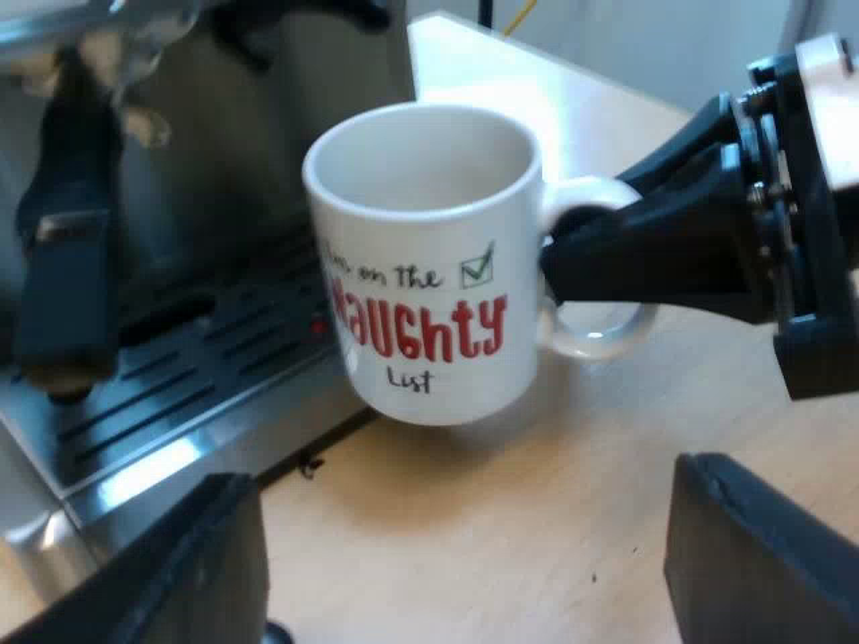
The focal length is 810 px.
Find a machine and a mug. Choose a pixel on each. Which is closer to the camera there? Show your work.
Machine: at (269, 133), depth ≈ 43.9 cm
Mug: at (423, 270), depth ≈ 26.2 cm
Depths: 26.2 < 43.9
Closer to the camera: mug
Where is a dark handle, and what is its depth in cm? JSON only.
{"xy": [61, 270], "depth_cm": 20.7}
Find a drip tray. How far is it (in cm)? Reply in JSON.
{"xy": [176, 389], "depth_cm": 36.6}
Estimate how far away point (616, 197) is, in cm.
26.9
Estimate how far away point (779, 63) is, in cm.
24.2
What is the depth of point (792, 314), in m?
0.209
